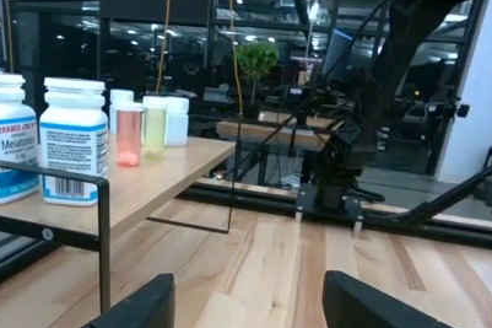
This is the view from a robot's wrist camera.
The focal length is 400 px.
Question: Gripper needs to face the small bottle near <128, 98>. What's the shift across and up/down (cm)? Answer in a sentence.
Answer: Move 9.7 cm left and 3.5 cm up.

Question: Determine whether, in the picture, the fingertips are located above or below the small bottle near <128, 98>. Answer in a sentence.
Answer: The fingertips appear below the small bottle near <128, 98> in the picture.

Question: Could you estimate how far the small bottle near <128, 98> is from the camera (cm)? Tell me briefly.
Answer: Close to 40.5 cm.

